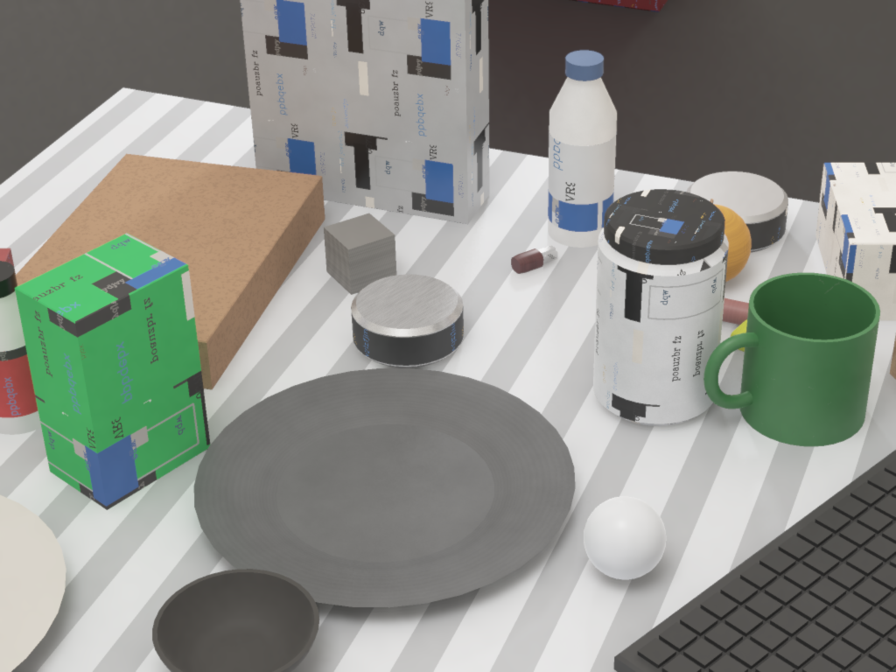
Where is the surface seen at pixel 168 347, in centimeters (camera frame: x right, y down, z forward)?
(-18.5, 0.8, 112.0)

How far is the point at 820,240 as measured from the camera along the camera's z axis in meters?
1.392

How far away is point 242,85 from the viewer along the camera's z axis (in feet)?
10.341

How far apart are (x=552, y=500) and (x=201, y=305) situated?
0.323 metres

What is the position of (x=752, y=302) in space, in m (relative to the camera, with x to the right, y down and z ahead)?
(0.211, -0.023, 1.170)

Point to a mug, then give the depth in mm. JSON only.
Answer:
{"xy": [802, 371], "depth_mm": 1143}

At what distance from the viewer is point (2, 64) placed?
3.252 m

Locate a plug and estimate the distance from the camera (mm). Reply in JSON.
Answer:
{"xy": [533, 259], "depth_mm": 1369}

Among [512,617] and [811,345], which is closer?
[512,617]

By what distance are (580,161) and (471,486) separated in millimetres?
341

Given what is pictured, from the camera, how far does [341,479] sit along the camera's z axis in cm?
115.0

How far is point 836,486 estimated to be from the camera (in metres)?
1.140

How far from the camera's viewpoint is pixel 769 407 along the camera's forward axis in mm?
1172

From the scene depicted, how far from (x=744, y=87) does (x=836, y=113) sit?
184 mm

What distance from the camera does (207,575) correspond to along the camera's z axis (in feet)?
3.387

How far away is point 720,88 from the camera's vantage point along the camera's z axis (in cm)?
309.8

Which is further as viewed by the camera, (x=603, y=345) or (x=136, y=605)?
(x=603, y=345)

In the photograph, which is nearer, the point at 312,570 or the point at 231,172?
the point at 312,570

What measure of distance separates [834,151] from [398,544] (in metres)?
1.973
